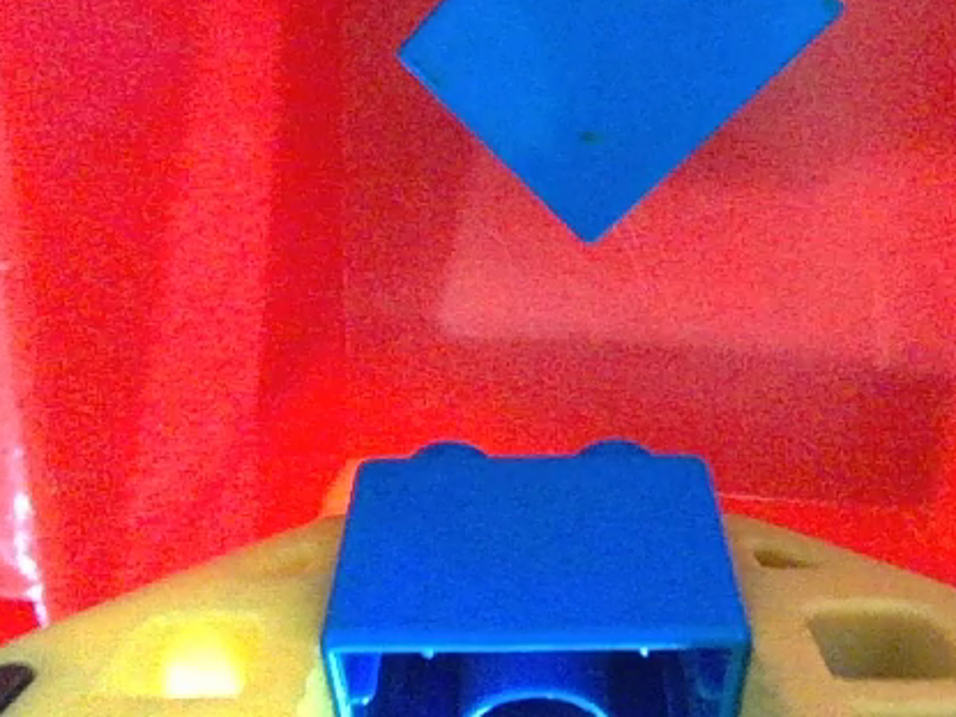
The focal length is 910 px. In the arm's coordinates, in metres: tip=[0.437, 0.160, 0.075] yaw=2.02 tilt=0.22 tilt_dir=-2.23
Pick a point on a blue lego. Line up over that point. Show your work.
Blue lego: pixel (535, 589)
Going straight down, the gripper lands at: (533, 568)
Error right in the picture ~ 0.003 m
Error up in the picture ~ 0.013 m, after correcting for the viewing angle (in raw pixels, the point is below the landing spot)
Picture right, in the arm's axes = (cos(yaw), sin(yaw)) = (cos(2.02), sin(2.02)) = (-0.434, 0.901)
Picture up, in the arm's axes = (-sin(yaw), cos(yaw)) = (-0.901, -0.434)
Move = error right * picture right + error up * picture up = 0.003 * (-0.434, 0.901) + 0.013 * (-0.901, -0.434) = (-0.013, -0.003) m
New position = tip + move = (0.437, 0.160) + (-0.013, -0.003) = (0.424, 0.157) m
Distance to move = sqrt((-0.013)**2 + (-0.003)**2) = 0.013 m
Lined up before moving (within 0.02 m)? 0.013 < 0.02, so yes
